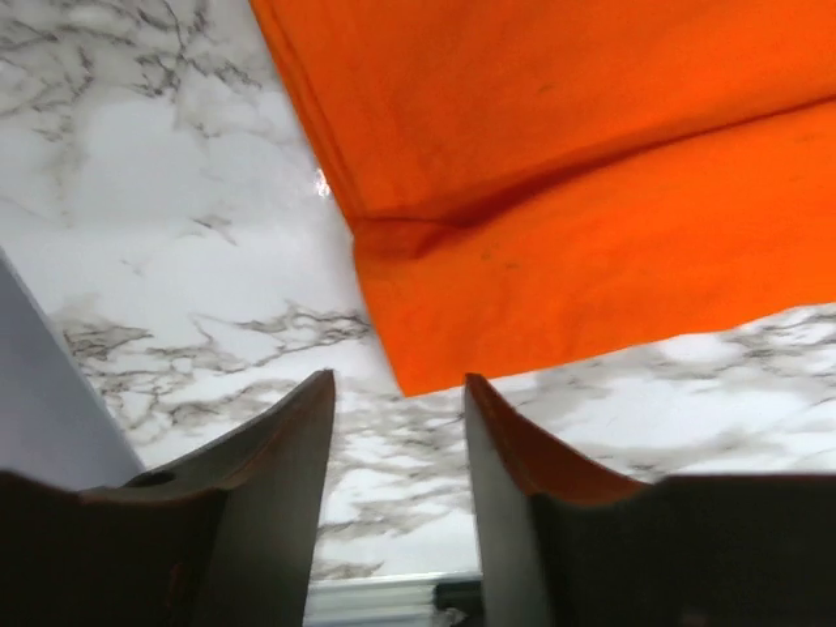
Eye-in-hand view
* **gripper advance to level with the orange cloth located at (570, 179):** 0.077 m
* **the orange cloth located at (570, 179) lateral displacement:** 0.061 m to the right
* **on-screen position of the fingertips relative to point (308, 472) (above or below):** above
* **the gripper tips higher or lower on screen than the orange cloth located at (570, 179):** lower
